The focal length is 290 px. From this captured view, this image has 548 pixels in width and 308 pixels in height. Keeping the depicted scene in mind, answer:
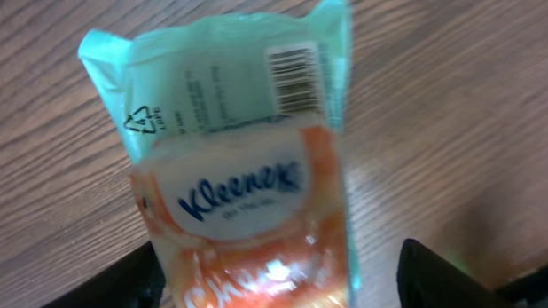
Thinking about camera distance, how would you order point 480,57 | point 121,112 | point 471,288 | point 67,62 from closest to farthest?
point 471,288 < point 121,112 < point 67,62 < point 480,57

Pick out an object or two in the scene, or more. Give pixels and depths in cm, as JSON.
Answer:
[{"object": "barcode", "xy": [293, 77], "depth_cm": 8.9}]

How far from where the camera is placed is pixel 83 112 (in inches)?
7.15

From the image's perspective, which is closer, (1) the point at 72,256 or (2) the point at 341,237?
(2) the point at 341,237

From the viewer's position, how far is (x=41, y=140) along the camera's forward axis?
0.184 meters

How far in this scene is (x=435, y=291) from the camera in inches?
2.55

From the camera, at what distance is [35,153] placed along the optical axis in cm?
18.7

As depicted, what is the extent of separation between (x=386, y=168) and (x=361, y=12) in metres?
0.117

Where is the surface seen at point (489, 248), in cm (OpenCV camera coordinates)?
(21.5, 9.3, 28.1)

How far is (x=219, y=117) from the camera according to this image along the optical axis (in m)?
0.087

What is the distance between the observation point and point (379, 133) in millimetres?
217

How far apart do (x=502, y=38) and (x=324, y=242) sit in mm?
221

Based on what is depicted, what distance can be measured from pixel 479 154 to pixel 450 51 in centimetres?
9.4

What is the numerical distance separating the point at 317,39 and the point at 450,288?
0.247ft

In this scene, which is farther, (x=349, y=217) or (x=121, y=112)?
(x=349, y=217)

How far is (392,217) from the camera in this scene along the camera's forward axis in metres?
0.248

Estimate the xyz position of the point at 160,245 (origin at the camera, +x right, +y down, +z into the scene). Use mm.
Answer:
(-30, 24, 75)

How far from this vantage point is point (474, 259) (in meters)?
0.284
